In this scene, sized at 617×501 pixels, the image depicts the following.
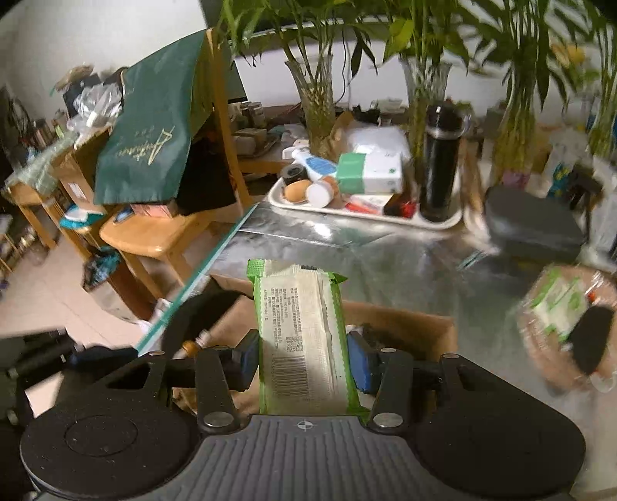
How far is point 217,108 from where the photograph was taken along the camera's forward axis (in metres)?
0.739

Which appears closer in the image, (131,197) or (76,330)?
(131,197)

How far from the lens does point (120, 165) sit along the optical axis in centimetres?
73.6

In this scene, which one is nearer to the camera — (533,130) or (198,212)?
(533,130)

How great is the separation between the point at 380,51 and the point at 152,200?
0.958 meters

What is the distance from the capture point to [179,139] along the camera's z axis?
2.172ft

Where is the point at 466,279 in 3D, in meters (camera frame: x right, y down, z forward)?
(0.274, 0.020, 0.440)

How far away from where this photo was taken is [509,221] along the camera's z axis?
397mm

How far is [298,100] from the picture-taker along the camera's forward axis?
1.121 metres

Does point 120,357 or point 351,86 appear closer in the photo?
point 120,357

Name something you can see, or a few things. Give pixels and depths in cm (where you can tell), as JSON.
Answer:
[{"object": "green tissue pack", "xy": [305, 339], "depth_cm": 13.1}, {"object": "basket", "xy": [570, 327]}, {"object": "wooden chair", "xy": [162, 230], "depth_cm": 72.7}]

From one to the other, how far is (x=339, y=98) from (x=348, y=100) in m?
0.037

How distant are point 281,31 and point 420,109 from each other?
0.341m

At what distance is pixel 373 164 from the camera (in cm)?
53.9

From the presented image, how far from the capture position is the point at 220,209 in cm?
84.3

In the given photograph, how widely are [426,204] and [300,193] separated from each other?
26.4 cm

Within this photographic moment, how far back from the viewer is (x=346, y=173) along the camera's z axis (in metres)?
0.550

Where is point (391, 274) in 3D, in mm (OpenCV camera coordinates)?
(147, 11, 478)
